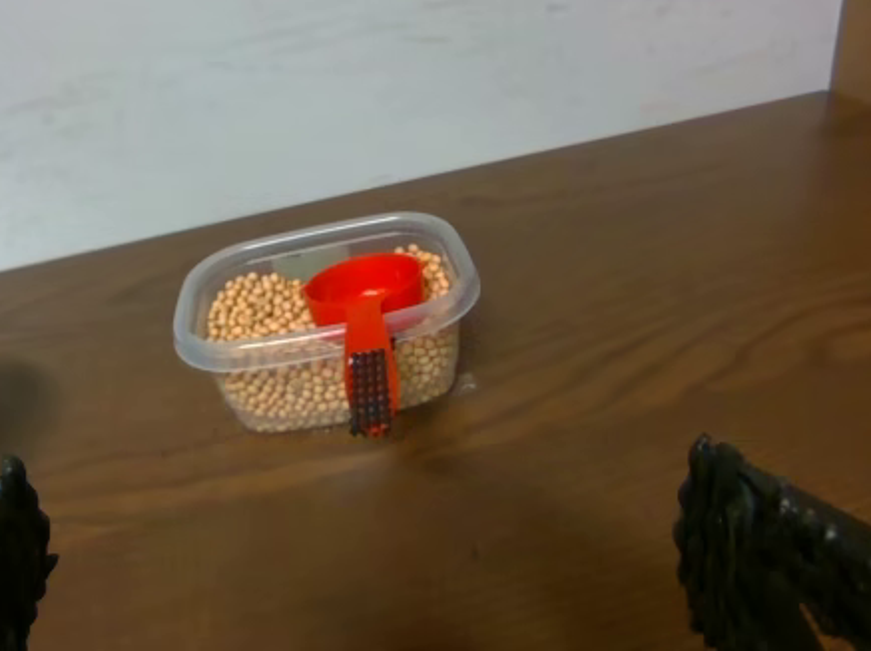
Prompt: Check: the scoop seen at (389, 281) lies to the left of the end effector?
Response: nope

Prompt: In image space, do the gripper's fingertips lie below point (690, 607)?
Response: nope

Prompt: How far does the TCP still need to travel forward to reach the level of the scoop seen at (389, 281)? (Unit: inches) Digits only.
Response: 10.2

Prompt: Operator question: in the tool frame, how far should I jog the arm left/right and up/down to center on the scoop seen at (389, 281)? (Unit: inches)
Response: right 0.9, then down 2.9

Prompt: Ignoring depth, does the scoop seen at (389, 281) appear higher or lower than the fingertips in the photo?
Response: higher

